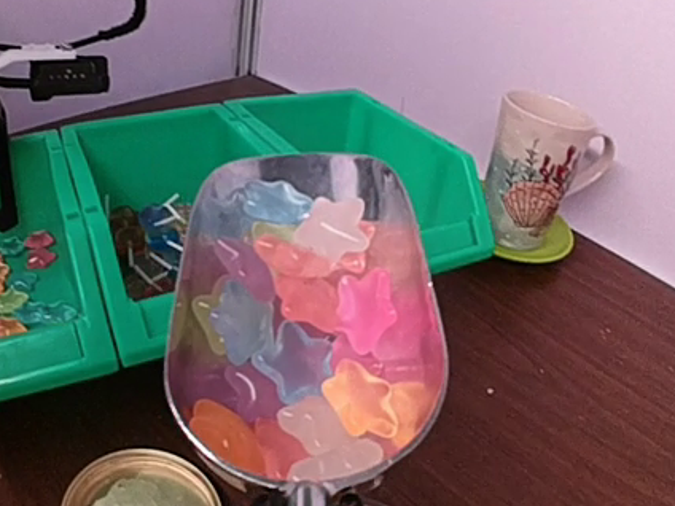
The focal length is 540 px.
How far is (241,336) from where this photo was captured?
113 millimetres

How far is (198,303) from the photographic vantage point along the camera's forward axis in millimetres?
115

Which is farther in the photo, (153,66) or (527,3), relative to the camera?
(153,66)

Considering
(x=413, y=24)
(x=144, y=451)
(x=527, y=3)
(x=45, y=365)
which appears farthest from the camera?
(x=413, y=24)

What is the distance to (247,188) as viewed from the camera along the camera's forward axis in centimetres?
13.6

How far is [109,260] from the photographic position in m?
0.23

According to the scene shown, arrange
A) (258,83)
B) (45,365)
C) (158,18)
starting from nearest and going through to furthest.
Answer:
(45,365) → (158,18) → (258,83)

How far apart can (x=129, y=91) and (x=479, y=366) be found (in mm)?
627

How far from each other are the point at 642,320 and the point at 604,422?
154 millimetres

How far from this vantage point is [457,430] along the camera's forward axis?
1.105ft

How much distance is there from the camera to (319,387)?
4.24 inches

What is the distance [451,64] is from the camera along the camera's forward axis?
2.072 ft

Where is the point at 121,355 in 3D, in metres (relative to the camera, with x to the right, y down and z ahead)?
(-0.099, 0.048, 0.233)

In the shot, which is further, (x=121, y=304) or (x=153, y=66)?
(x=153, y=66)

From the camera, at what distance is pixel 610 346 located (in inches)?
16.71

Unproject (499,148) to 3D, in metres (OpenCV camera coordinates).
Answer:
(0.151, -0.095, 0.481)

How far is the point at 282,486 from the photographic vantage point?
0.09m

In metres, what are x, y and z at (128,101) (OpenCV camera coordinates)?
(-0.301, -0.219, 0.718)

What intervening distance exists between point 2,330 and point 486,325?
0.35 meters

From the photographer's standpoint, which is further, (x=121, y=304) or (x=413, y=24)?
(x=413, y=24)

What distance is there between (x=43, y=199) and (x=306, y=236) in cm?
27.9

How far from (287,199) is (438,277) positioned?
0.35 metres
